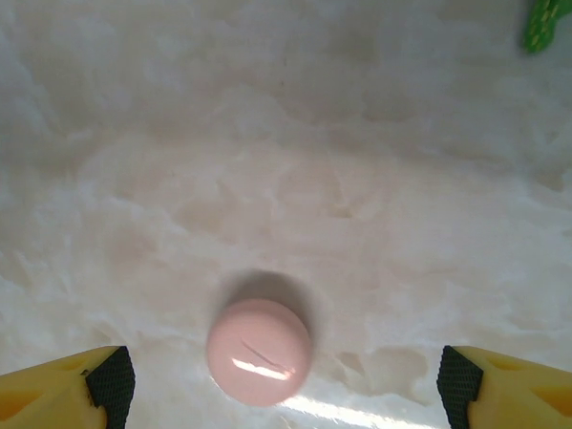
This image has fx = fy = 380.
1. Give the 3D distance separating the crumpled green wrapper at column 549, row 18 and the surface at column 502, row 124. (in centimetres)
~4.0 centimetres
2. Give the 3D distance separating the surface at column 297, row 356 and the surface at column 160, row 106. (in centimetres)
~13.4 centimetres
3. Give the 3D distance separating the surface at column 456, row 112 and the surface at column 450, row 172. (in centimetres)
~2.5 centimetres
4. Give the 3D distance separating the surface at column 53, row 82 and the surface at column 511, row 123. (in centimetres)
~21.9 centimetres
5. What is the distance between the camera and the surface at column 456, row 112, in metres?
Approximately 0.159 metres.
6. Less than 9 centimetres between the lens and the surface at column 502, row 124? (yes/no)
No.
